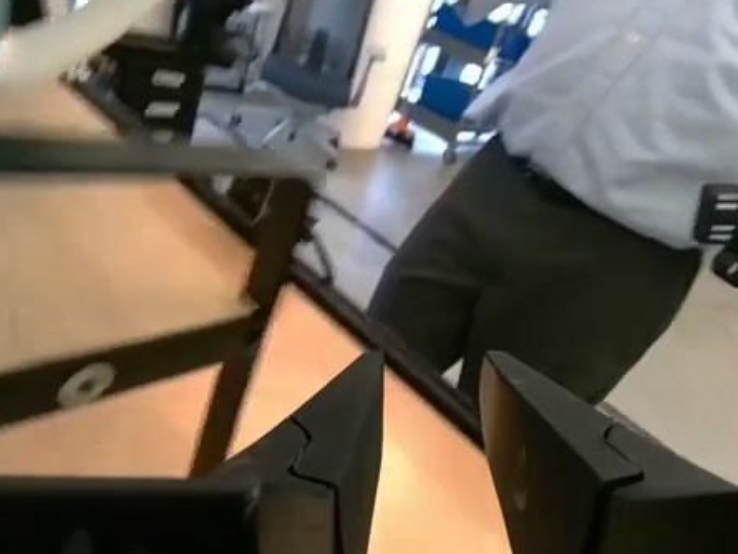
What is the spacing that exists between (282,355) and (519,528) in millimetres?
268

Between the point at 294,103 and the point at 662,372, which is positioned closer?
the point at 662,372

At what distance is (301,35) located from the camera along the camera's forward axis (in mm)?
2954

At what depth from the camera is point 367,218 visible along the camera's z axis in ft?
8.817

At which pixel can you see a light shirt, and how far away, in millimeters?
[679,92], 539 millimeters

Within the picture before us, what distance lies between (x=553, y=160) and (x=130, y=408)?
1.768 feet

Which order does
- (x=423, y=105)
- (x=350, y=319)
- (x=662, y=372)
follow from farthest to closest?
(x=423, y=105)
(x=662, y=372)
(x=350, y=319)

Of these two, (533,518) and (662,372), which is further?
(662,372)

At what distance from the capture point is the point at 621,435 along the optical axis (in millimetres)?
68

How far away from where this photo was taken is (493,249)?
0.718 meters

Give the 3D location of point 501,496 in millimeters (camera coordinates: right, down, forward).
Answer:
(22, 37, 90)

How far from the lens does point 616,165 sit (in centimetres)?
58.9

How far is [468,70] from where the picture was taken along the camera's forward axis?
3.434 meters

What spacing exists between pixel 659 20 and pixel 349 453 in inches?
24.81

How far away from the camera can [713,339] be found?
3006mm

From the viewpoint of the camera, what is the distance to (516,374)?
90 millimetres

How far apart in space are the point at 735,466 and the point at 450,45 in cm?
276.4

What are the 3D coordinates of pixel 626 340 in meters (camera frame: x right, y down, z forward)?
(0.332, 0.082, 0.679)
